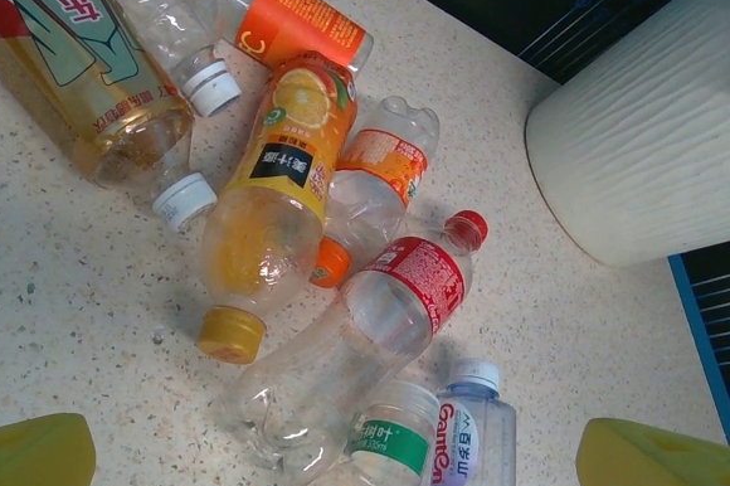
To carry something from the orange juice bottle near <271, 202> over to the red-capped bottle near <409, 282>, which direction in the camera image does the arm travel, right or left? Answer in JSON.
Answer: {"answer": "right"}
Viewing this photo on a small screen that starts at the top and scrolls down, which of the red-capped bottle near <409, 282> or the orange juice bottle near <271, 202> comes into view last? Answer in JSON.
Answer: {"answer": "the red-capped bottle"}
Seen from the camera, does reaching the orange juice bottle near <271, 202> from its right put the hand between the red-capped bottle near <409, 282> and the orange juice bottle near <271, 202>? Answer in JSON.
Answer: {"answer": "yes"}
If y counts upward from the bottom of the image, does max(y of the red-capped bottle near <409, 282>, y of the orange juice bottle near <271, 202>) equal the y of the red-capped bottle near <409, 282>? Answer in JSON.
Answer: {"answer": "no"}
